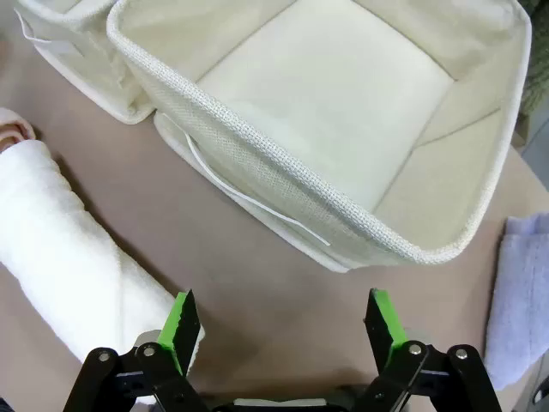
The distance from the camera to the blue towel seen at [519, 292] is 23.3 centimetres.
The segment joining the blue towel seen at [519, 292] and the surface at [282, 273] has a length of 23.6 centimetres.
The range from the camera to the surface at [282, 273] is 25.2 centimetres.
